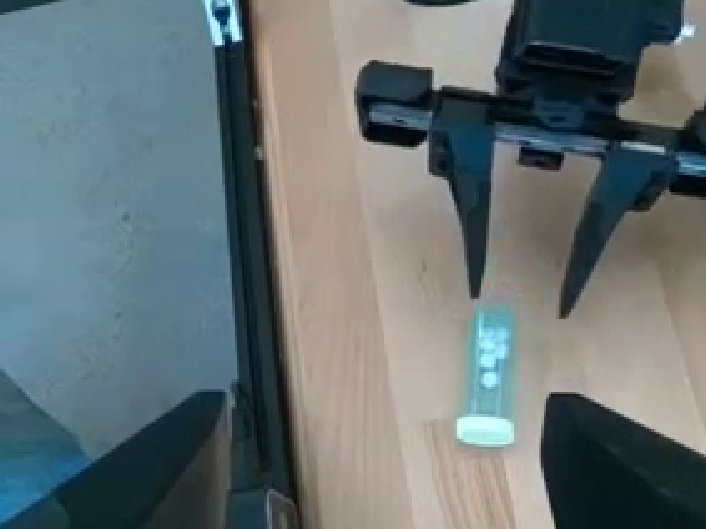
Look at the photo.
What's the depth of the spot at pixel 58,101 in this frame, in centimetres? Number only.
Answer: 160.1
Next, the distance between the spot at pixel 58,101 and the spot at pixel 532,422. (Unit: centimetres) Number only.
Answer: 143.4
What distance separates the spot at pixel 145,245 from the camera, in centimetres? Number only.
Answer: 141.4
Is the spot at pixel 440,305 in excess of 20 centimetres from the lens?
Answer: Yep
